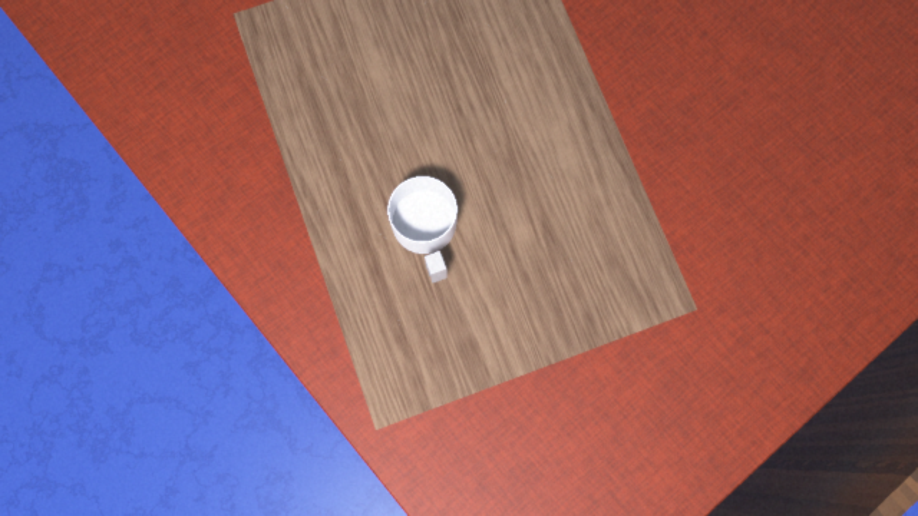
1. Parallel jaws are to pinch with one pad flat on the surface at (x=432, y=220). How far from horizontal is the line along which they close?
90 degrees
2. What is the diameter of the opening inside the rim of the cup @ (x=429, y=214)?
7.2 centimeters
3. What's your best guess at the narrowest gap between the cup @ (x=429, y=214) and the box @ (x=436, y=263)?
1.2 centimeters
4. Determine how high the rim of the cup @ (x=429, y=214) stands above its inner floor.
4.8 centimeters
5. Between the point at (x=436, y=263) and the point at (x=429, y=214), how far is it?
8.2 centimeters
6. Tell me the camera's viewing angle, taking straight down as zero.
13 degrees
